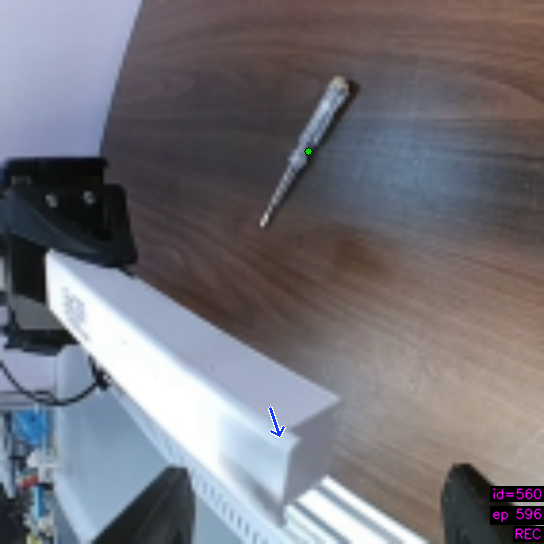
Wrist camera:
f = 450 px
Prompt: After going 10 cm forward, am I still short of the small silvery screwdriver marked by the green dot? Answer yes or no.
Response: yes

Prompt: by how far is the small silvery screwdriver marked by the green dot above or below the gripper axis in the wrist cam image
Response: up 2.8 cm

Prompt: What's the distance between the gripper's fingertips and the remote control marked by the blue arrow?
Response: approximately 1.8 cm

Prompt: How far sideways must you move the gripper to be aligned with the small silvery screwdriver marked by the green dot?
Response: left 0.5 cm

